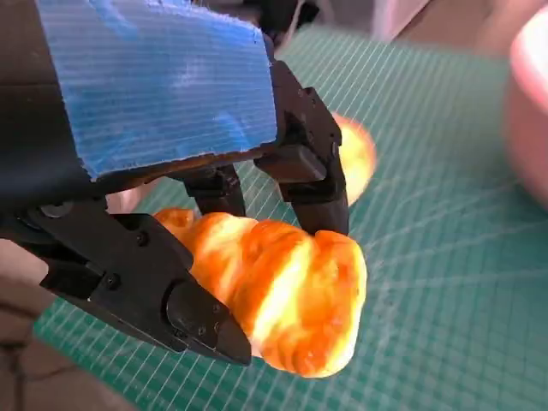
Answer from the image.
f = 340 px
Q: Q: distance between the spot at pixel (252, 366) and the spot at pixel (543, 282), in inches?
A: approximately 7.5 in
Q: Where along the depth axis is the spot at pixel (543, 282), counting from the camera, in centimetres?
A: approximately 21.2 cm
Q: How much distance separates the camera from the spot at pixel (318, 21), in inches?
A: approximately 59.4 in
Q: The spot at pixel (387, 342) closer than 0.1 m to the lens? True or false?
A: false
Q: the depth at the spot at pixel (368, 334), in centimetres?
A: approximately 20.6 cm
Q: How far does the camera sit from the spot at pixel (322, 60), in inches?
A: approximately 15.3 in
